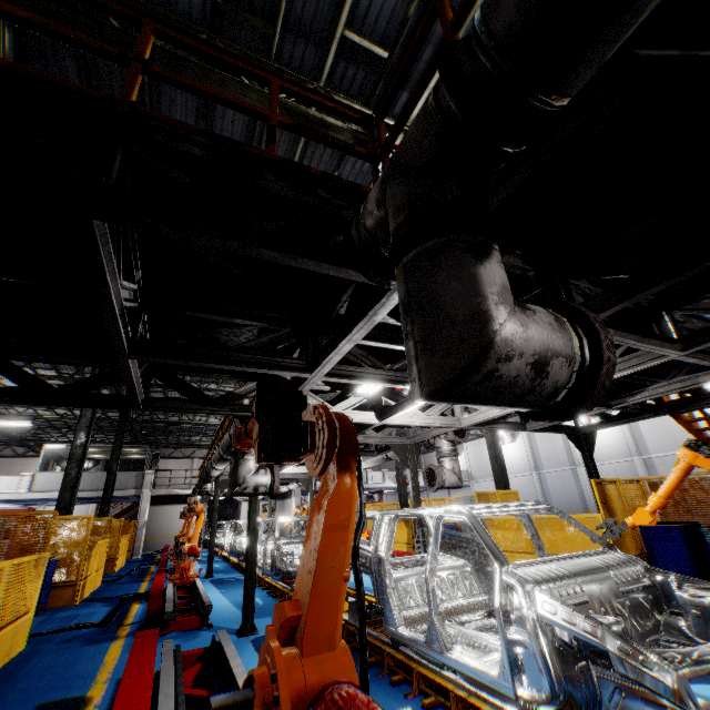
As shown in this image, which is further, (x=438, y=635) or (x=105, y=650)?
(x=105, y=650)

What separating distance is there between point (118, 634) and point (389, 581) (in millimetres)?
6070

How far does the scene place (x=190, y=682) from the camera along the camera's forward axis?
4.34 m

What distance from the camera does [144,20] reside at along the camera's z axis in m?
2.80

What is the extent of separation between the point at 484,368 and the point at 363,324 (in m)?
1.98

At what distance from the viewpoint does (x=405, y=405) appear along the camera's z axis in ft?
20.1

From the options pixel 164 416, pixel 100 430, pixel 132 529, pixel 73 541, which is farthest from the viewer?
pixel 100 430

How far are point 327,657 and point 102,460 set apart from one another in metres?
40.9

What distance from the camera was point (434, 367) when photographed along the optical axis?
1.33 metres

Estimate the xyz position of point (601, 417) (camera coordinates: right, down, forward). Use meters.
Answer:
(6.20, 1.57, 8.91)

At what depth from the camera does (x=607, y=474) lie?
24.8 meters

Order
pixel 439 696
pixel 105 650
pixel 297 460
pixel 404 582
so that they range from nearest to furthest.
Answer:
pixel 297 460
pixel 439 696
pixel 404 582
pixel 105 650

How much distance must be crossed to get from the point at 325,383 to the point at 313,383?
6.96ft

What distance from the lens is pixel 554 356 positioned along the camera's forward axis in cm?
142

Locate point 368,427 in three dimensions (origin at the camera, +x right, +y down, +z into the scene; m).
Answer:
(0.28, 1.47, 7.16)

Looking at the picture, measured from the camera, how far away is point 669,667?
1974mm

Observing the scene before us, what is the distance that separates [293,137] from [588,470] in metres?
10.5

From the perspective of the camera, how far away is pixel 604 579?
3.12m

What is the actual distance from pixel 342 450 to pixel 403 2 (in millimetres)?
7192

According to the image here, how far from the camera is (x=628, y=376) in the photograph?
6.68m

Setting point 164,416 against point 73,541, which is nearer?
point 73,541

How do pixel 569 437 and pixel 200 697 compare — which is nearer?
pixel 200 697

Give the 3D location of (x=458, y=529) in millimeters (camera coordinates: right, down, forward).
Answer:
(4351, 7329, 14891)
